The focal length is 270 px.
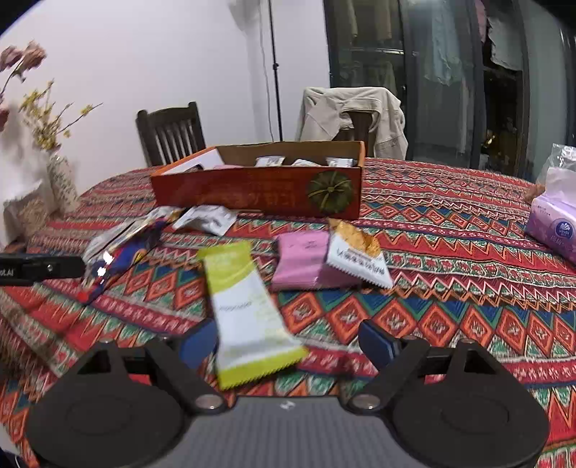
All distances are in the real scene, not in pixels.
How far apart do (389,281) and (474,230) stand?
0.596 feet

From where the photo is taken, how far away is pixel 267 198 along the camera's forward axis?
34.8cm

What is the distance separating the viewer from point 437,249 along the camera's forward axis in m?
0.264

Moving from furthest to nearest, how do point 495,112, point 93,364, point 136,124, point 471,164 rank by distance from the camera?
point 495,112
point 471,164
point 136,124
point 93,364

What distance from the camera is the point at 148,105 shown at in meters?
0.868

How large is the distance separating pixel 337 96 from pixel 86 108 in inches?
42.25

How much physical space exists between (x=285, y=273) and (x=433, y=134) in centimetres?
252.6

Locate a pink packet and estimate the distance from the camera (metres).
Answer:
[298,263], 0.229 metres

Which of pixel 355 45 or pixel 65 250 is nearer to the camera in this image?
pixel 65 250

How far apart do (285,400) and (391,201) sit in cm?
38.1

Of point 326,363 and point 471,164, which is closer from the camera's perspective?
point 326,363

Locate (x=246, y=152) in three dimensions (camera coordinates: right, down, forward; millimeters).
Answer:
(-91, -233, 541)

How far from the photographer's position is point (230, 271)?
0.738ft

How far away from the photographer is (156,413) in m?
0.047

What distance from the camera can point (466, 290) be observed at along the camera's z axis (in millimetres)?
203

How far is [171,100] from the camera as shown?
0.996 meters

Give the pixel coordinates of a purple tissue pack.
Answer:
(554, 223)

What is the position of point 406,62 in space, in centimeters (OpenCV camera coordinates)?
(84.3, -142.0, 139.8)

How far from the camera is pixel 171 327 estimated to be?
198 millimetres
